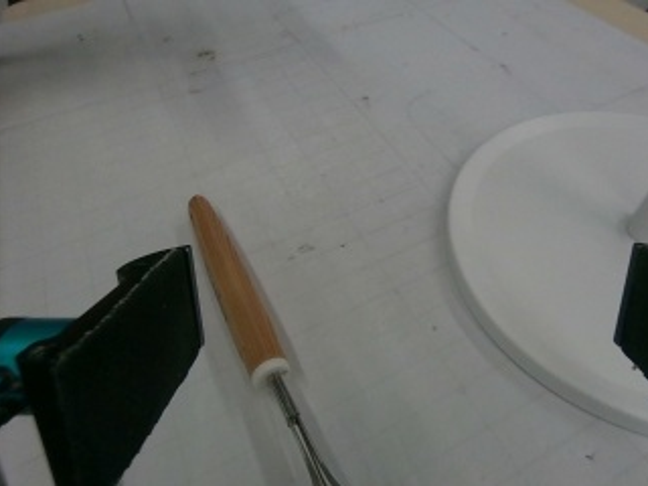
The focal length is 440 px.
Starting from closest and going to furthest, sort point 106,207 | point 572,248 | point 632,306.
1. point 632,306
2. point 572,248
3. point 106,207

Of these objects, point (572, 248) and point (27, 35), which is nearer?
point (572, 248)

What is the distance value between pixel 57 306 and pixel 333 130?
19.7 centimetres

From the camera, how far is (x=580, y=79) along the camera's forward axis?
12.86 inches

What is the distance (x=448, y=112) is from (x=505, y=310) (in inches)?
6.75

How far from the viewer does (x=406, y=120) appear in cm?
31.3

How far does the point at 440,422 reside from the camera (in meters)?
0.183

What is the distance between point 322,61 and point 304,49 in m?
0.027

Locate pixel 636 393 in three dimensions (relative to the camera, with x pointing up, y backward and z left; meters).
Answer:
(-0.062, -0.169, -0.128)

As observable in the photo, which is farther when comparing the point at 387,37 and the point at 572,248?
the point at 387,37

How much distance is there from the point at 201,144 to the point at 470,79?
21.0 cm

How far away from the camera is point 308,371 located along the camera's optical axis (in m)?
0.204

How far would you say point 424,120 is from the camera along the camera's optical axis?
31.1cm

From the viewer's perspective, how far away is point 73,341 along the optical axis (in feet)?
0.191

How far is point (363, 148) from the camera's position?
29.7 centimetres

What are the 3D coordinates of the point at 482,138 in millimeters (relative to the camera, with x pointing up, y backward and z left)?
(72, -293, -109)

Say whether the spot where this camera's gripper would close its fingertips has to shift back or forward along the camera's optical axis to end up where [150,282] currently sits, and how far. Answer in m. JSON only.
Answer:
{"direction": "back", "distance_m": 0.037}

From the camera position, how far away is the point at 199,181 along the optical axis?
29.1cm

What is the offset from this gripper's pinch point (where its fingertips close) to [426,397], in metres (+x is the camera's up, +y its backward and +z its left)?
(-0.062, -0.079, -0.027)

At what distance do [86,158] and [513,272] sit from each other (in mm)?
287

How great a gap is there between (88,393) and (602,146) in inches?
11.78

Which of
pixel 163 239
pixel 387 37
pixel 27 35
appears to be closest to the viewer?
pixel 163 239

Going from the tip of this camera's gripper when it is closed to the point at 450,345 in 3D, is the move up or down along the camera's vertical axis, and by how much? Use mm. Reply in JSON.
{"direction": "down", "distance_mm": 42}

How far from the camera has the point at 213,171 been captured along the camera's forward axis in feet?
0.974

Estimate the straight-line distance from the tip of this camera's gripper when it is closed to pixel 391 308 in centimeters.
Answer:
11.2

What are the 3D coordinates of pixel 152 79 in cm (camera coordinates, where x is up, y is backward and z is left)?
(13.5, -37.5, 14.0)

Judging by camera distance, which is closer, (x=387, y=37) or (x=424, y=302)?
(x=424, y=302)
